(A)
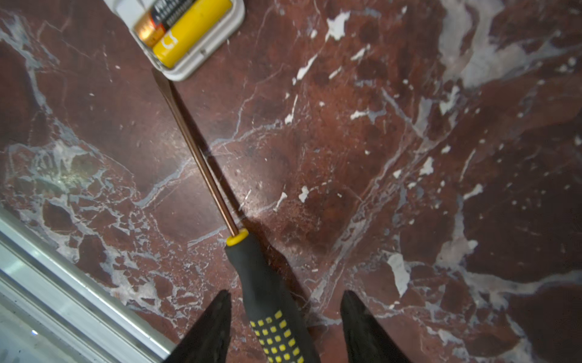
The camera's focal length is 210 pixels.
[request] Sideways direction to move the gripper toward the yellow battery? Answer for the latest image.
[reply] left
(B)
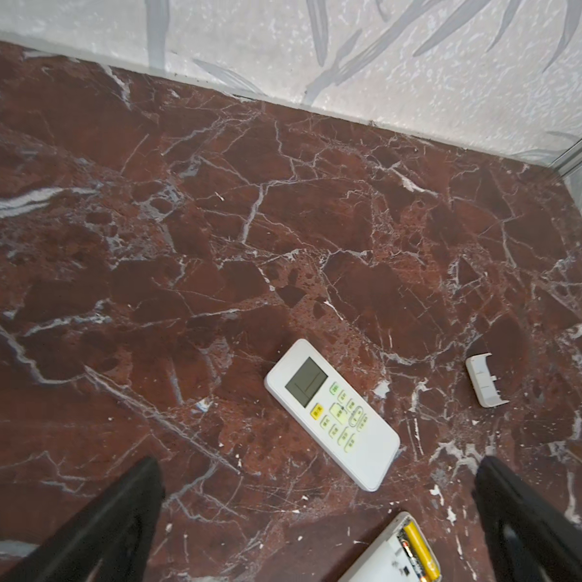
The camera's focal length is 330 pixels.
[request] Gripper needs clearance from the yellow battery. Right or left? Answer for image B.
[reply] left
